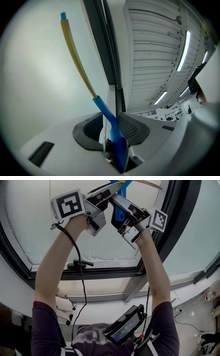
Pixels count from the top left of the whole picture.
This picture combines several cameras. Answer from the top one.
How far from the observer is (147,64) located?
1.198 metres

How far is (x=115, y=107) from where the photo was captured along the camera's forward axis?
1.016ft

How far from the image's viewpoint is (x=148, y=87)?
6.002ft

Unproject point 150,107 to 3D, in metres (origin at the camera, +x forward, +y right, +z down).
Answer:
(3.269, 3.096, 1.511)

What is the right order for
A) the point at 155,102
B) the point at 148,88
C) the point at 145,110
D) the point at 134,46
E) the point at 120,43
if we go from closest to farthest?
the point at 120,43
the point at 134,46
the point at 148,88
the point at 155,102
the point at 145,110

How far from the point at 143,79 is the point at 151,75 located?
1.046ft

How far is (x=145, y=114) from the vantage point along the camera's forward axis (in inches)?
133.73

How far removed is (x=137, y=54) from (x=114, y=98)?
1280mm

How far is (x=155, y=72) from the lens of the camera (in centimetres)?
134.4

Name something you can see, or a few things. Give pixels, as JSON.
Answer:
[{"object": "long yellow blade", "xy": [77, 58]}, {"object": "blue handle", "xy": [115, 132]}]

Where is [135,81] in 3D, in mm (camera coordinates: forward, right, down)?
(1666, 845, -202)

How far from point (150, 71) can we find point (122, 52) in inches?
46.08

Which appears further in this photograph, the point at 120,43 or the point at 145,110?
the point at 145,110

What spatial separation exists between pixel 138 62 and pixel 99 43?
52.27 inches

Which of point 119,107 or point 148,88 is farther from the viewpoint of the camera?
point 148,88

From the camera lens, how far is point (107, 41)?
0.200 metres

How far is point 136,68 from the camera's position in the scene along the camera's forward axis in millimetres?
1327

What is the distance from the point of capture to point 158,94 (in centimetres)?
218.8
